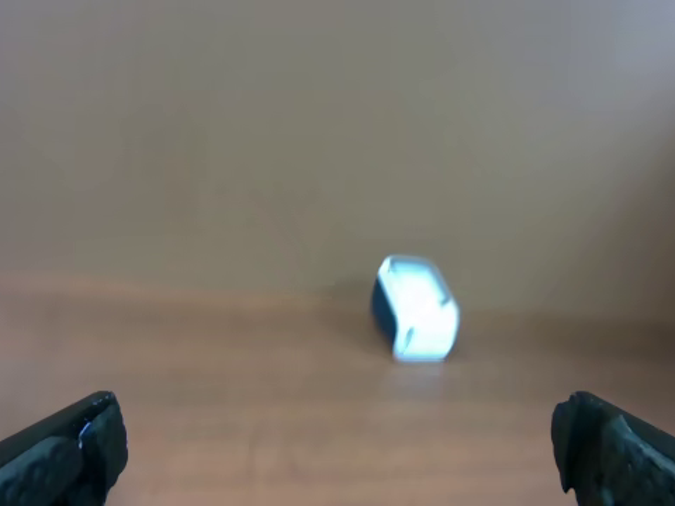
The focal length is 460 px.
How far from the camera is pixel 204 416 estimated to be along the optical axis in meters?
0.423

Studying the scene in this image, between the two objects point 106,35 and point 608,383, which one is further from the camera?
point 608,383

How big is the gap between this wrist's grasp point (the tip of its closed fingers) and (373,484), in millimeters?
339

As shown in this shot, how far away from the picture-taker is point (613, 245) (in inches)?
31.71

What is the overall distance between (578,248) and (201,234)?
2.064ft

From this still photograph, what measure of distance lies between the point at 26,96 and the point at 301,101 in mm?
311

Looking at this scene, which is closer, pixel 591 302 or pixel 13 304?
pixel 13 304

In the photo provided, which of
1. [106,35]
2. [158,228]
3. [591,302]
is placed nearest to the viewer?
[106,35]

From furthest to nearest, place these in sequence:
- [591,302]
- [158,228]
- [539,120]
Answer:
1. [591,302]
2. [539,120]
3. [158,228]

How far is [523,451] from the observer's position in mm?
467

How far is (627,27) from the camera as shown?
644mm

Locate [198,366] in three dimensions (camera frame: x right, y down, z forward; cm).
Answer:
(-14.8, 12.1, 48.9)

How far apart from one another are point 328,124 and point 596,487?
56.4 cm

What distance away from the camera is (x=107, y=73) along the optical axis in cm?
52.1

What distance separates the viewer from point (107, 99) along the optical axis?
0.531 m

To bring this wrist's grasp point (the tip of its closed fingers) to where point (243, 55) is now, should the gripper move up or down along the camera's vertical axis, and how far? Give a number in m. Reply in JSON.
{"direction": "up", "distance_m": 0.270}

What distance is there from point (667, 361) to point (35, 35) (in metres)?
1.001

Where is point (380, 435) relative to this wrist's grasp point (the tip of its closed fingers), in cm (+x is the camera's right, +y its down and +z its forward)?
(4.1, 14.6, 35.3)

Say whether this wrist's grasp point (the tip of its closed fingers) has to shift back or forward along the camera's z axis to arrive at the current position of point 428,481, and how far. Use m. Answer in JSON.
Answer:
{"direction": "forward", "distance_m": 0.310}

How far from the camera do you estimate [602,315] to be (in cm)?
87.0

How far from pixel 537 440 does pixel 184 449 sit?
36.4 centimetres

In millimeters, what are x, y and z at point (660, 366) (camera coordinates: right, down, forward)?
(527, 185, 727)

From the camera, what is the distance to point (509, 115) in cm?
65.8

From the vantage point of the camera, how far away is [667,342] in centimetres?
82.8

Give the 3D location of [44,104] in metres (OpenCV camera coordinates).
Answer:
(-0.331, -0.168, 0.518)

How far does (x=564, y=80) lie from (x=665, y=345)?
1.713ft
